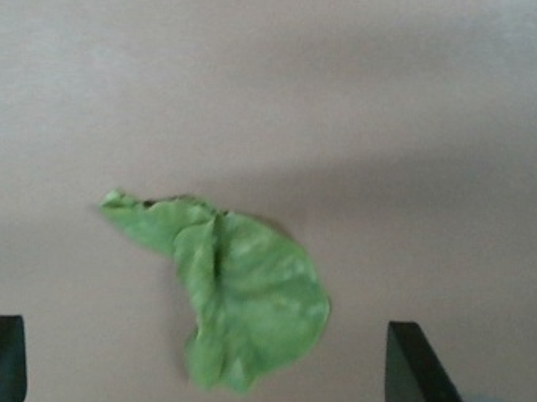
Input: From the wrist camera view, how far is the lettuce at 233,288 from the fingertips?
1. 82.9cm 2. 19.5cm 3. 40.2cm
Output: 2. 19.5cm
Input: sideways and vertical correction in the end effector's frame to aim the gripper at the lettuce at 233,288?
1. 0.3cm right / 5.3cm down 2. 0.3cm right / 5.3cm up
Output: 1. 0.3cm right / 5.3cm down
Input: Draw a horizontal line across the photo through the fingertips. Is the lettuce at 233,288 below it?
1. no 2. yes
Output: 1. no
